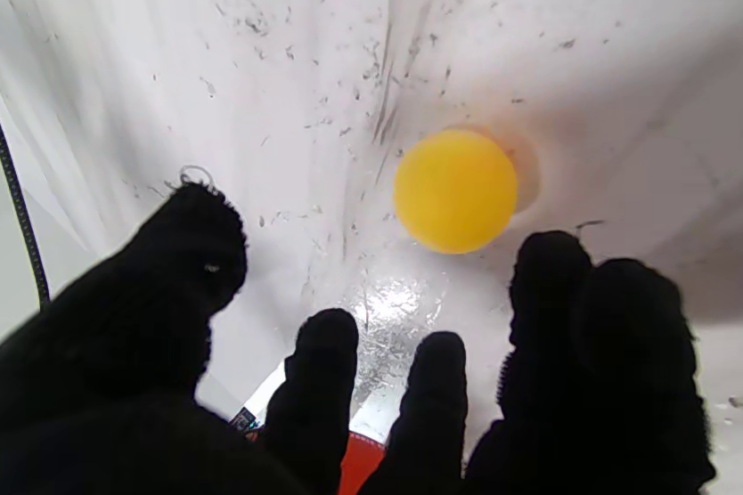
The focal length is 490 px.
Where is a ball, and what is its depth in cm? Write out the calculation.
Position in the image: (457, 183)
Edge pixels: (406, 227), (504, 154)
Size in the image = √((504 − 406)² + (227 − 154)²) = 122 px
Real size ≈ 3.7 cm
Distance from the camera = focal length × real size / size in the image = 490 × 3.7 / 122 = 14.9 cm
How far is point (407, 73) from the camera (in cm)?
16.2
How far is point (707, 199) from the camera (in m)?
0.131
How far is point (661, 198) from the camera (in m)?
0.138
